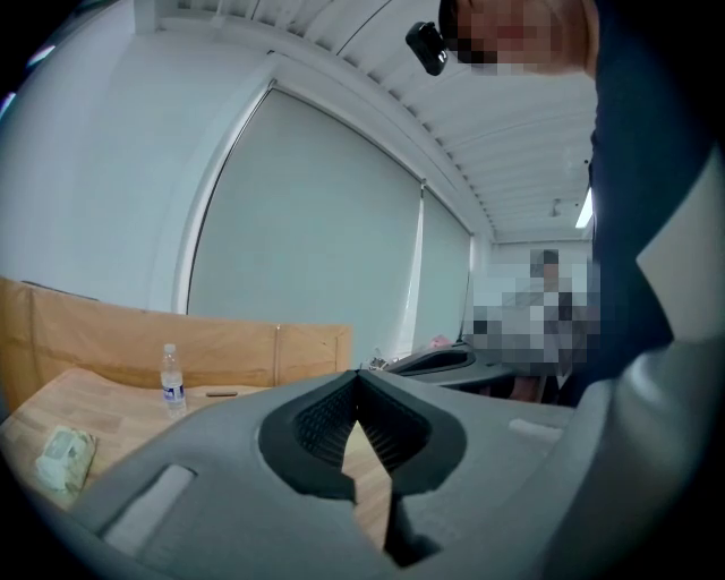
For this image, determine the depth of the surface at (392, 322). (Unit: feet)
About 5.0ft.

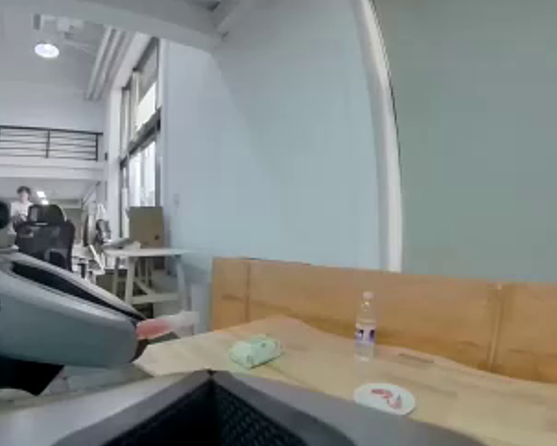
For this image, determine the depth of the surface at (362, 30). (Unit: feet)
About 3.9ft.

